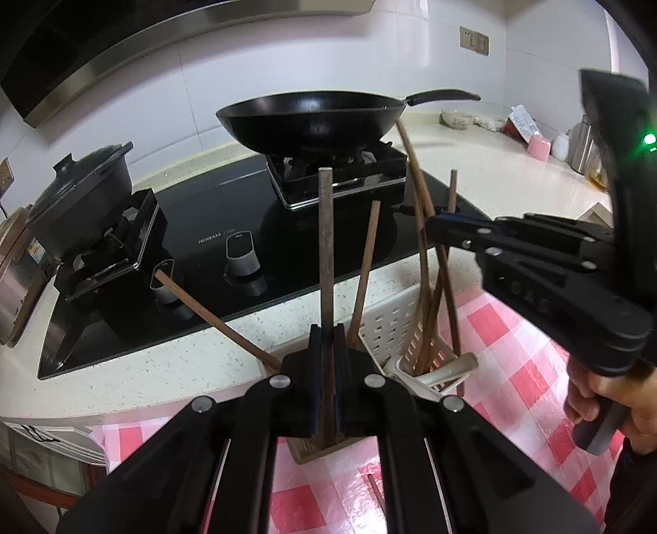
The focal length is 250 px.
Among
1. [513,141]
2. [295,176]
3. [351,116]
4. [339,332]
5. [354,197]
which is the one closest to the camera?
[339,332]

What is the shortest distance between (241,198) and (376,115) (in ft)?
0.875

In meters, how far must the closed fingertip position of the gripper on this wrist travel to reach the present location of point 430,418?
0.074

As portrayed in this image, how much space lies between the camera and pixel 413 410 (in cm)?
6.2

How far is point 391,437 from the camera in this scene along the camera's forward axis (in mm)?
53

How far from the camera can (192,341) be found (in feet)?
0.769

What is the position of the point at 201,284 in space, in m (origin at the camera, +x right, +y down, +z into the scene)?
(-0.153, 0.017, 0.282)

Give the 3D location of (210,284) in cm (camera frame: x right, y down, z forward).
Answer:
(-14.1, 1.7, 28.2)

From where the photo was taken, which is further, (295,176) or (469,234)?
(295,176)

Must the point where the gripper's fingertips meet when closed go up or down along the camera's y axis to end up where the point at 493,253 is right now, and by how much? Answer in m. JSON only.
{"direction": "up", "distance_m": 0.042}

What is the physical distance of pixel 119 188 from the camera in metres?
0.291

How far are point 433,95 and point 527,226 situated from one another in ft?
1.310

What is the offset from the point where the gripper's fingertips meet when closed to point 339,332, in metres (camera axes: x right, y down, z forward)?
(0.006, -0.006, -0.017)

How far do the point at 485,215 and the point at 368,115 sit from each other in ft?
0.744

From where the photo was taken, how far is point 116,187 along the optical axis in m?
0.282

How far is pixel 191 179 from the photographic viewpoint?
0.521 metres

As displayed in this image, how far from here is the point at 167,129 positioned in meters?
0.482

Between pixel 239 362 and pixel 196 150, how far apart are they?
1.953ft

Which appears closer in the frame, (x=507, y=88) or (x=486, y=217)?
(x=486, y=217)

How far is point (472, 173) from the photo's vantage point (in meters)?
0.445

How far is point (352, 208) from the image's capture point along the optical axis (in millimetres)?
362

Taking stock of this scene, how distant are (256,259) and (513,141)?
966 mm

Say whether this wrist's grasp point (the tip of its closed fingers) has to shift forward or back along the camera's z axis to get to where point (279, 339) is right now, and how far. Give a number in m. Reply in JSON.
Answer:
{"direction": "forward", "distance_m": 0.101}

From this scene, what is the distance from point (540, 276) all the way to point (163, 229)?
1.631ft

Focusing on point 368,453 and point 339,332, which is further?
point 368,453

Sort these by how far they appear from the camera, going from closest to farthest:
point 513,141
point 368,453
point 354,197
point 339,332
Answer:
point 339,332 → point 368,453 → point 354,197 → point 513,141

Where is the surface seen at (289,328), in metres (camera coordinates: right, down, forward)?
(-0.037, 0.056, 0.239)
